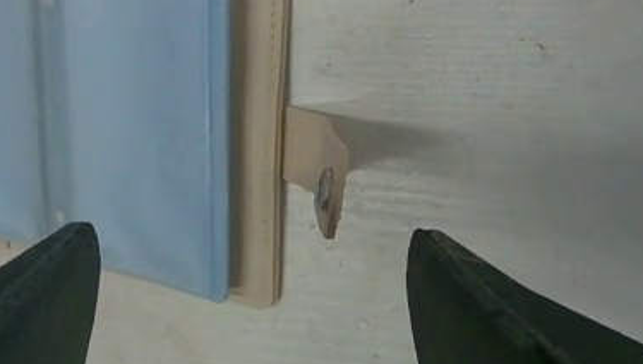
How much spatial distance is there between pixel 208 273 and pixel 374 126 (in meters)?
0.07

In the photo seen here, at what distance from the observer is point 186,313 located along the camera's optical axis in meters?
0.24

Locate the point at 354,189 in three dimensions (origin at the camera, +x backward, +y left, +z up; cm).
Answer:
(-20.9, -0.9, -0.2)

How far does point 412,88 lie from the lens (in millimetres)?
195

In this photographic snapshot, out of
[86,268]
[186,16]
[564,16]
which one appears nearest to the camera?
[86,268]

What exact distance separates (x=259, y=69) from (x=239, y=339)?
0.288ft

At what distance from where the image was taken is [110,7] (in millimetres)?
210

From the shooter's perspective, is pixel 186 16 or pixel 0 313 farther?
pixel 186 16

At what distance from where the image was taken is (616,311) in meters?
0.20

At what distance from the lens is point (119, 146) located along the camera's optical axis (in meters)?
0.23

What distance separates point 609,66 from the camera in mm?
178

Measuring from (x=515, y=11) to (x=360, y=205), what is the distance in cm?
6.6

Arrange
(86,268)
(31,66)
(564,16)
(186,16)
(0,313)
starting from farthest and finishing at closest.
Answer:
1. (31,66)
2. (186,16)
3. (564,16)
4. (86,268)
5. (0,313)

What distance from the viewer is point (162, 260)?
0.760 feet

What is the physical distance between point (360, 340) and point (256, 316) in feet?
0.11

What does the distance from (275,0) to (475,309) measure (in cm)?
12.1

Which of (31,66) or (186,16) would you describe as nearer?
(186,16)

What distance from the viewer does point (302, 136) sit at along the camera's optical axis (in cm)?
20.9

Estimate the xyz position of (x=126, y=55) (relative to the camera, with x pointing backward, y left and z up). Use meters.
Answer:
(-0.212, 0.057, 0.037)

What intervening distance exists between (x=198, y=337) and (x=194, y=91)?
0.275ft

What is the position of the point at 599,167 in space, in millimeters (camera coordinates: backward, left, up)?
(-186, -67, 4)

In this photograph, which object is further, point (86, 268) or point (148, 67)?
point (148, 67)

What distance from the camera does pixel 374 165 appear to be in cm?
20.5
